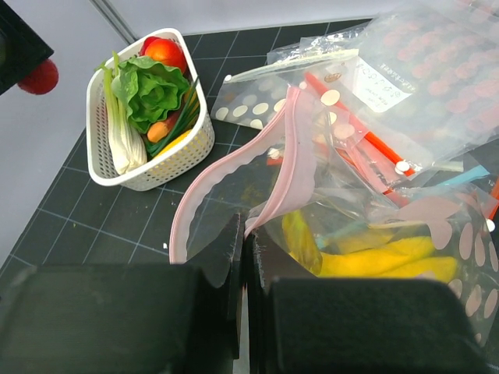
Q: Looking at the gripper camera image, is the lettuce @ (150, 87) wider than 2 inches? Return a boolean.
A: true
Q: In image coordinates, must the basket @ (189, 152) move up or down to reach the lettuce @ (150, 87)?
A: up
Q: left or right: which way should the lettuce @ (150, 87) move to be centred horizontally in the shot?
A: right
